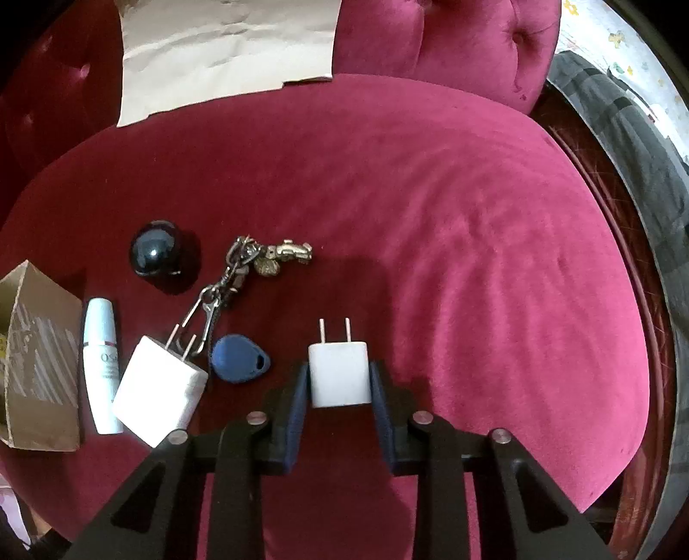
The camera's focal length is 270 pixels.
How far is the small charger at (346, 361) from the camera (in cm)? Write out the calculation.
Physical size ≈ 2.7 cm
Opposite edges: (308, 364), (368, 360)
Apparent size = √((368 - 308)² + (364 - 360)²) = 60 px
Depth = focal length × physical size / apparent size = 270 × 2.7 / 60 = 12.2 cm
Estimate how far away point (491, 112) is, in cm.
26.4
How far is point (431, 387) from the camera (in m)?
0.138
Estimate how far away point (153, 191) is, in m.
0.171
